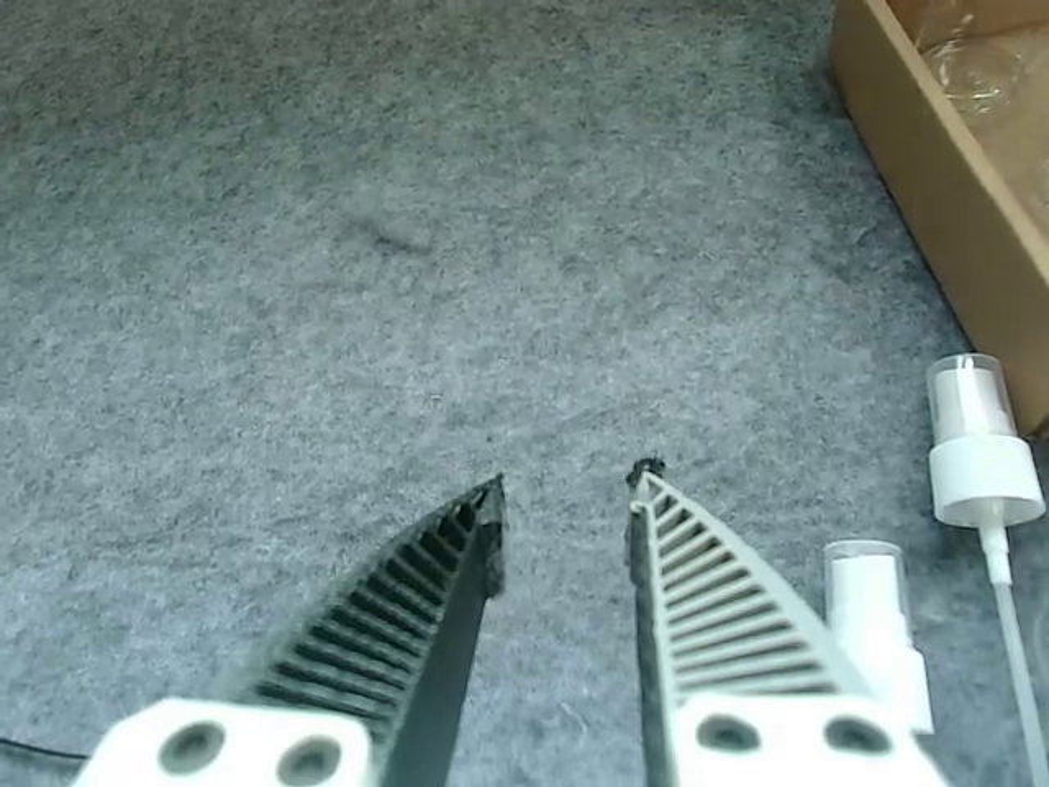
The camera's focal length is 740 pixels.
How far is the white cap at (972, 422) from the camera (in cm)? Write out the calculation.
True size ~ 4.4 cm
Edge pixels: (960, 356), (993, 524)
Size in pixels = sqrt((993 - 960)**2 + (524 - 356)**2) = 171 px
Distance from the camera = focal length * true size / size in pixels = 740 * 4.4 / 171 = 19.0 cm
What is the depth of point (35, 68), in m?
0.343
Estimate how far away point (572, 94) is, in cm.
28.3
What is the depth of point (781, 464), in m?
0.207
